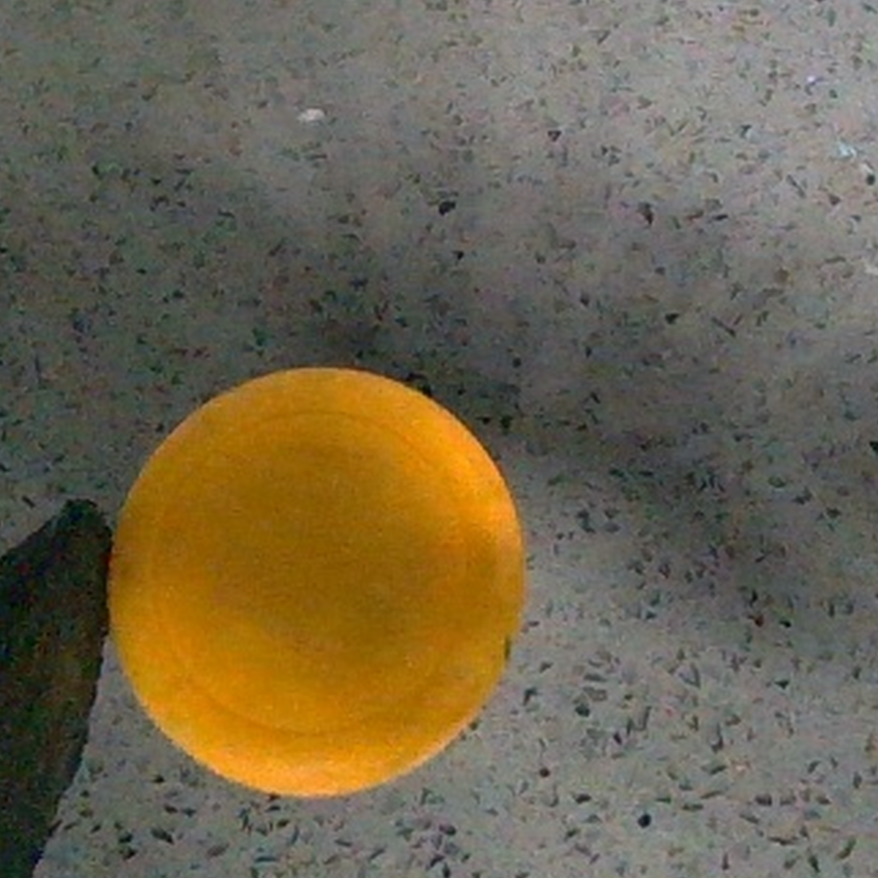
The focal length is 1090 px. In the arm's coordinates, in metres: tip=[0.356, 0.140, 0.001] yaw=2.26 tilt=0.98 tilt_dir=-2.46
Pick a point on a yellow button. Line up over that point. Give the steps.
Yellow button: at (317, 579)
Going straight down, the gripper lands at: (541, 547)
Gap right in the image: about -0.021 m
Gap up in the image: about -0.005 m
Image right, in the arm's axes = (cos(yaw), sin(yaw)) = (cos(2.26), sin(2.26)) = (-0.636, 0.772)
Image up, in the arm's axes = (-sin(yaw), cos(yaw)) = (-0.772, -0.636)
Move = gap right * image right + gap up * image up = -0.021 * (-0.636, 0.772) + (-0.005) * (-0.772, -0.636) = (0.017, -0.013) m
Goal = tip + move = (0.356, 0.140) + (0.017, -0.013) = (0.373, 0.127) m
Distance to move = sqrt(0.017^2 + (-0.013)^2) = 0.021 m
Lined up before the move (within 0.02 m)? 0.021 >= 0.02, so no
